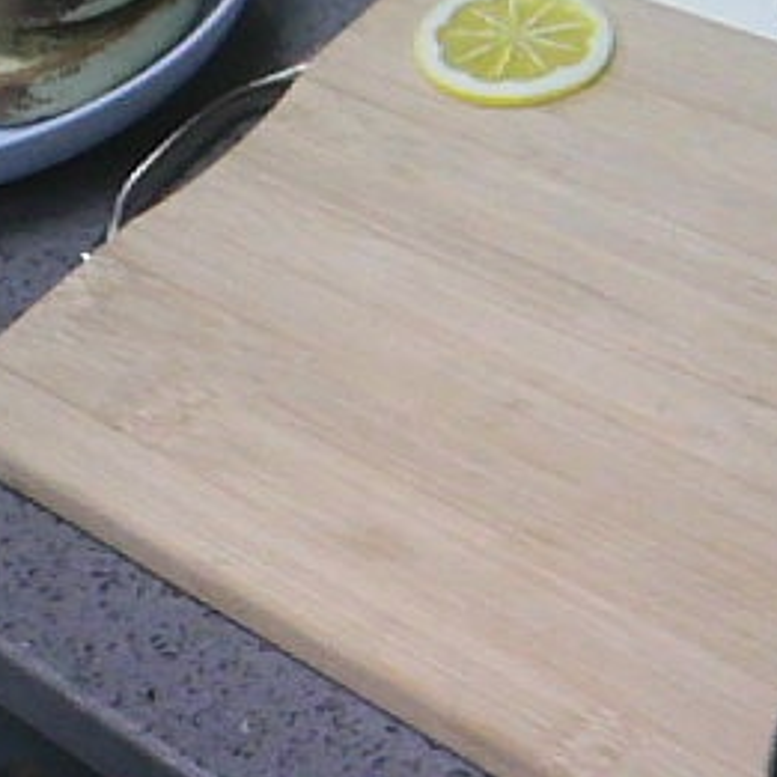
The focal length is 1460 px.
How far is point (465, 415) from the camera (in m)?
0.351
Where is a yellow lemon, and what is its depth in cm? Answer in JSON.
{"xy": [504, 46], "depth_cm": 43.4}
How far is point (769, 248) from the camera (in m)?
0.379
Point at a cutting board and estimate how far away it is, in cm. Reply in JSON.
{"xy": [704, 382], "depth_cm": 35.2}
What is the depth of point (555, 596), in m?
0.317
